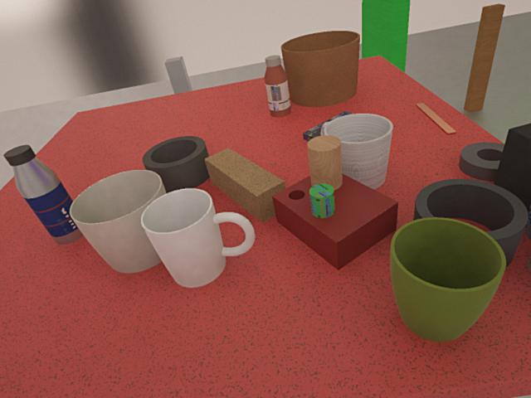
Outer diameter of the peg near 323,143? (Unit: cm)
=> 4 cm
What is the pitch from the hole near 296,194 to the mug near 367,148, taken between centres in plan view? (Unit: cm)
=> 12 cm
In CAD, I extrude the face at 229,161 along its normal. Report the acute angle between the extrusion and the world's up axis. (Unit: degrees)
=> 0°
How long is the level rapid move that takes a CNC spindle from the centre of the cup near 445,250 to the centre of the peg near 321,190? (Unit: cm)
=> 14 cm
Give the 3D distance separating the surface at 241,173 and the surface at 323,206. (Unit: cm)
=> 15 cm
